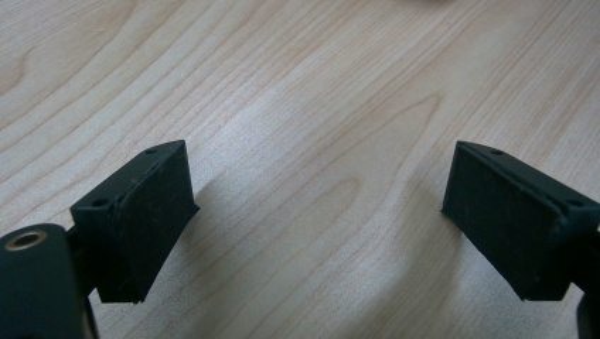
Prompt: depth from camera for point (411, 109)
[A] 211 mm [B] 116 mm
Response: B

Prompt: Report the depth value at point (125, 137).
[A] 33 mm [B] 18 mm [C] 60 mm [D] 109 mm
Response: D

Prompt: Report the depth value at point (186, 36).
[A] 90 mm [B] 185 mm [C] 129 mm
Response: C

Prompt: Point (411, 109) to point (541, 318), how far?
[A] 210 mm [B] 46 mm [C] 127 mm [D] 76 mm
Response: D

Prompt: How far from the camera would you say point (512, 267) is?
[A] 41 mm [B] 69 mm [C] 24 mm
Response: B

